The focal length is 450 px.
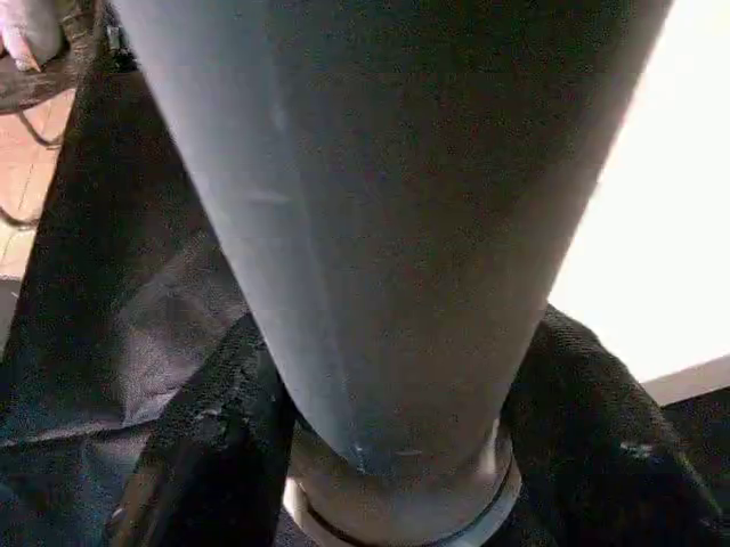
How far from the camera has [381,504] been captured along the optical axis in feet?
0.299

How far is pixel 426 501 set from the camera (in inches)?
3.60

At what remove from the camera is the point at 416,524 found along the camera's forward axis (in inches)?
3.62

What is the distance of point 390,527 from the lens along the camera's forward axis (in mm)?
92

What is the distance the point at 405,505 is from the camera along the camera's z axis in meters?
0.091

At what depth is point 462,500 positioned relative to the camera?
9.3 centimetres

